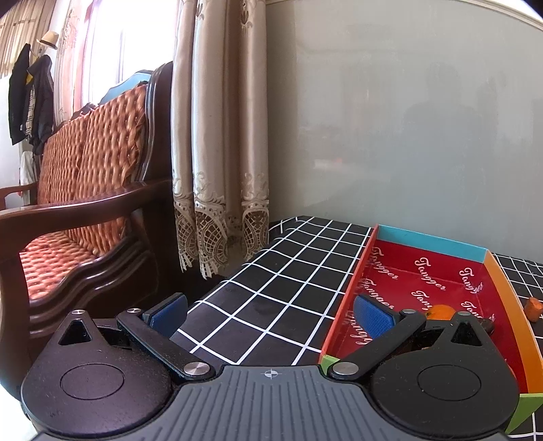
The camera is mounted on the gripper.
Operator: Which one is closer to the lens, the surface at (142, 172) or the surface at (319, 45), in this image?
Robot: The surface at (319, 45)
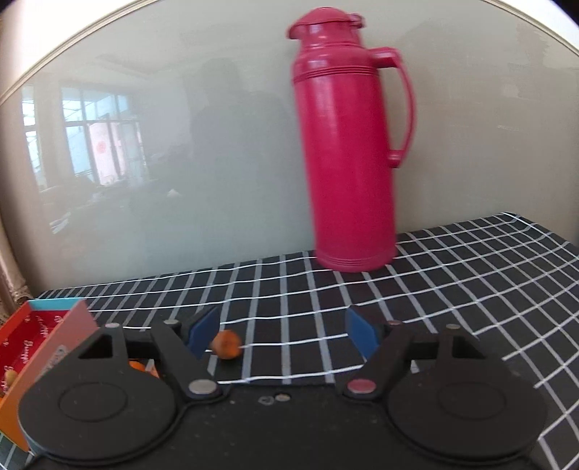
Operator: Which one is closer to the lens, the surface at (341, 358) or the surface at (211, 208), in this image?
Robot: The surface at (341, 358)
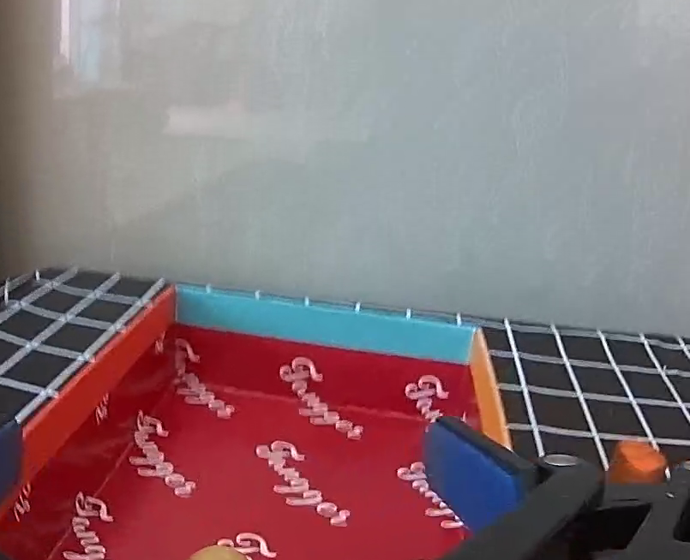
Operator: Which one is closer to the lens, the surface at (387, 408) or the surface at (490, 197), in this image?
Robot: The surface at (387, 408)
